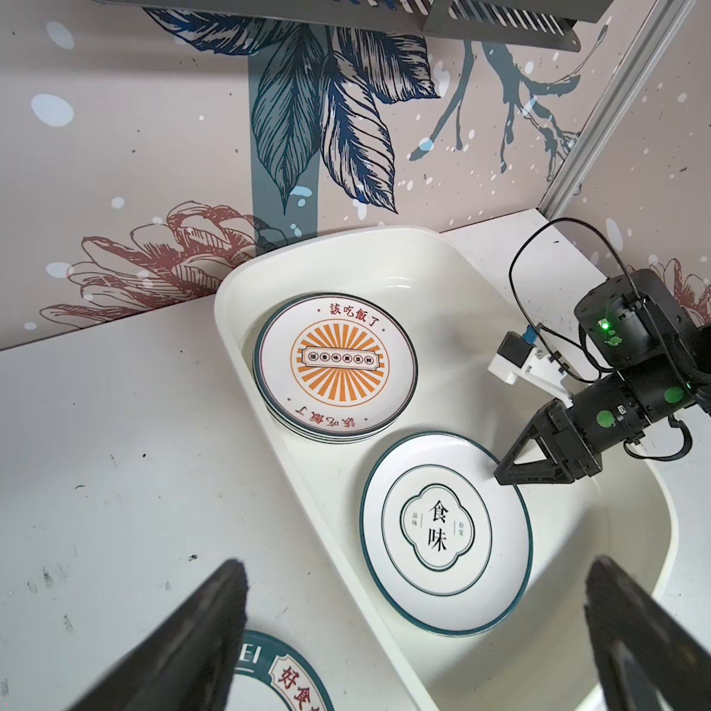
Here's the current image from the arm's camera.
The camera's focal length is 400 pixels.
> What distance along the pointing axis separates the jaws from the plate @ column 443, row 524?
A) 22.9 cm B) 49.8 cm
A
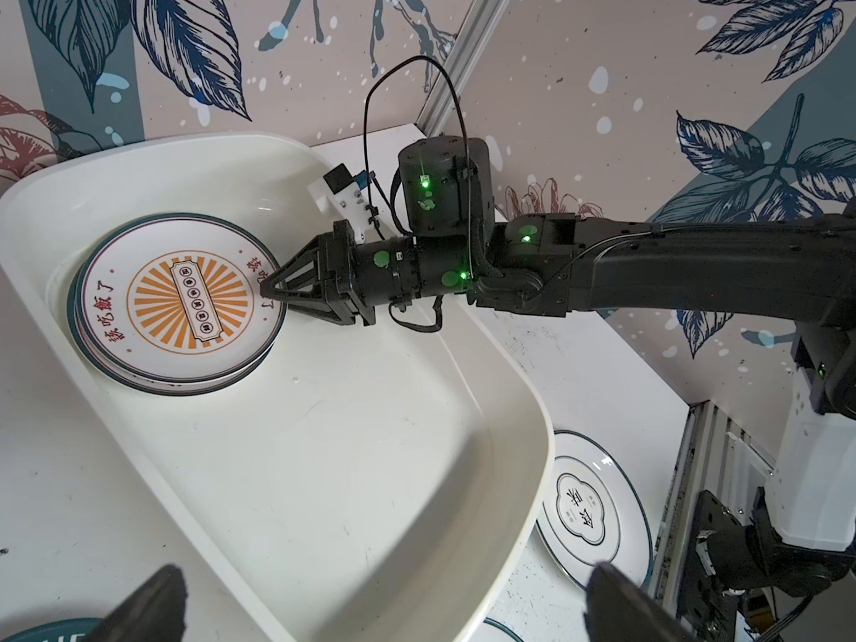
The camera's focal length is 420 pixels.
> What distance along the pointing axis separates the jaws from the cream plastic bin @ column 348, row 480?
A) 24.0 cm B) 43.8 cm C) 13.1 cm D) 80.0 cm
A
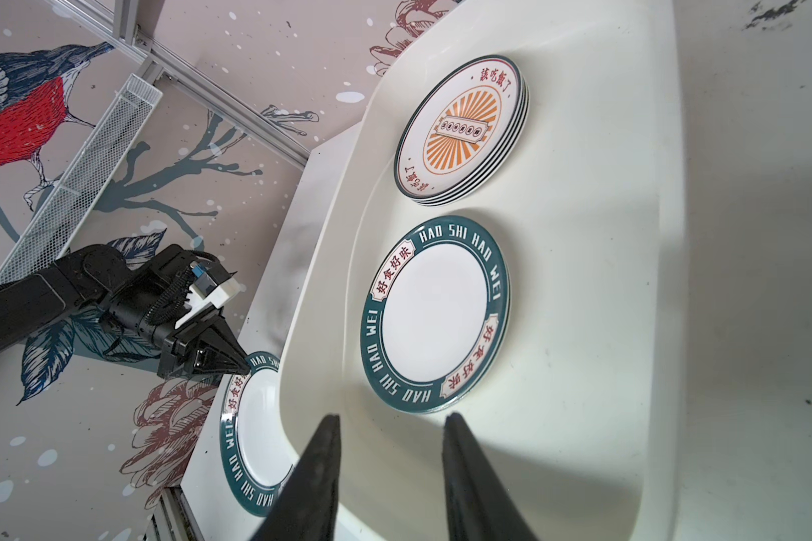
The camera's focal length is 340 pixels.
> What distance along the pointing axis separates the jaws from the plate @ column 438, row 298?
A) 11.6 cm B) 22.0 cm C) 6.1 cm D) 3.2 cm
B
